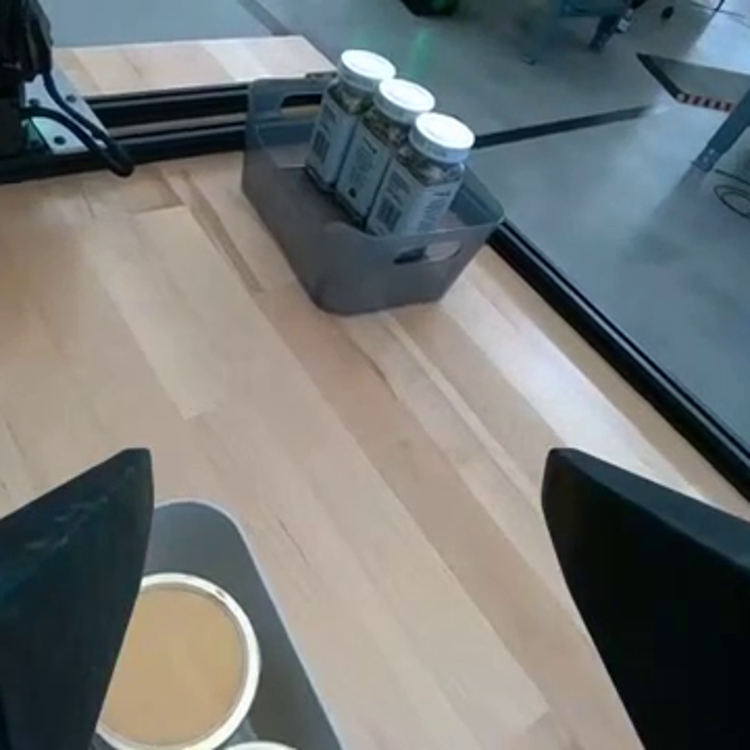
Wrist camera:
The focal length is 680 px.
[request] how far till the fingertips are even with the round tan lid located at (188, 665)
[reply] 7.4cm
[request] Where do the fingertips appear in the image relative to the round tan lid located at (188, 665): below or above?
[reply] above
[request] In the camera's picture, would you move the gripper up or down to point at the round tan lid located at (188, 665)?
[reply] down
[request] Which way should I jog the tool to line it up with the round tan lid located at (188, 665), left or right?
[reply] left
